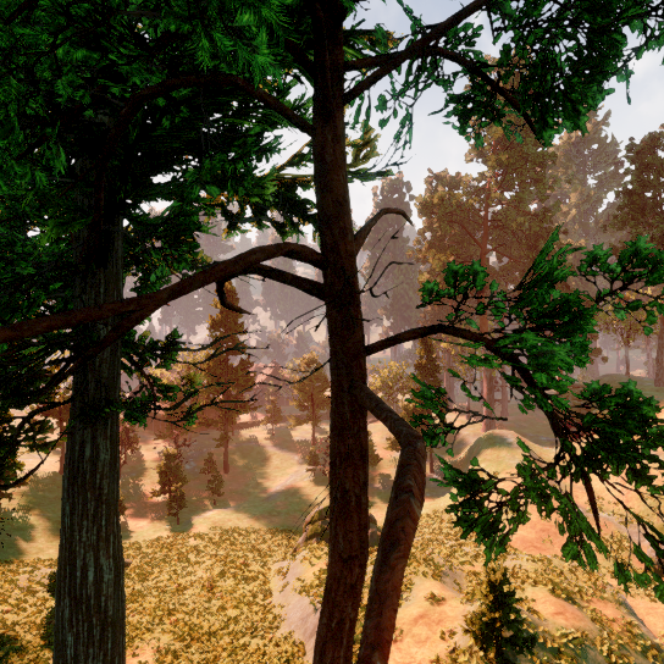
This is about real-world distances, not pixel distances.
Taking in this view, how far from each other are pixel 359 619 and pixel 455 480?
572 inches

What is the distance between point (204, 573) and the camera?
2623 centimetres

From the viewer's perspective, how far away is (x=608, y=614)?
17.5m

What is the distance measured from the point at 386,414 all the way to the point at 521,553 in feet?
88.2

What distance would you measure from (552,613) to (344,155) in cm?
2073

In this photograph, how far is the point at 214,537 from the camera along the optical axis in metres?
33.0

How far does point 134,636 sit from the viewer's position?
18.7m

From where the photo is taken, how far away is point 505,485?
109 feet

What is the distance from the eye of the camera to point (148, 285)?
18.2 metres

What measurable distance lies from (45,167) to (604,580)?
93.7 feet

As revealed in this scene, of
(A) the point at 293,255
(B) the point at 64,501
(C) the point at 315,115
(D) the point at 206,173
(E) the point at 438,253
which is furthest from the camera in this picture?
(E) the point at 438,253

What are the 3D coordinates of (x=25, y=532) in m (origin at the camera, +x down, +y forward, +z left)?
(15.64, 32.91, 24.06)

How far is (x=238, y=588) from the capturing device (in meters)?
23.2

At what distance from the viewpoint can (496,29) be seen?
4.10 meters

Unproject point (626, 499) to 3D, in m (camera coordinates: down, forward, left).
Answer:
(12.73, 29.80, -22.64)

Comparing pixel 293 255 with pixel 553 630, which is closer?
pixel 293 255

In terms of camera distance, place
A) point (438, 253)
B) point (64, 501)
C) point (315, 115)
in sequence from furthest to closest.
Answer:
point (438, 253) > point (64, 501) > point (315, 115)

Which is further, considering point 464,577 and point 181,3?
point 464,577

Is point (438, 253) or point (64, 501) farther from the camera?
point (438, 253)

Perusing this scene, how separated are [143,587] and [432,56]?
97.9 feet

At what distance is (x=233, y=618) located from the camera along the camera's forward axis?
20.2 metres

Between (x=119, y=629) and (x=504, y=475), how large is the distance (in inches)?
1224

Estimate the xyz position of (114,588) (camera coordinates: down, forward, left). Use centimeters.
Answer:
(737, 1208, 626)
